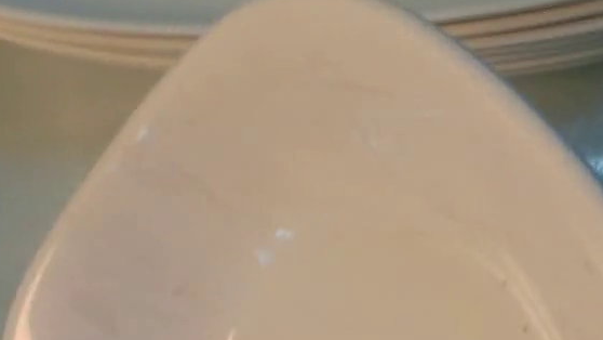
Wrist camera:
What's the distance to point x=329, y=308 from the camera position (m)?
0.16 m
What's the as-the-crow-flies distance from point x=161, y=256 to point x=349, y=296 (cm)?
3 cm
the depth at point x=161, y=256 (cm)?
17 cm
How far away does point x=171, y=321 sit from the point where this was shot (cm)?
17 cm
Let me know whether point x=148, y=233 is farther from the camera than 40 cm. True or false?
false
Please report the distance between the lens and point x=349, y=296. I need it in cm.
15 cm
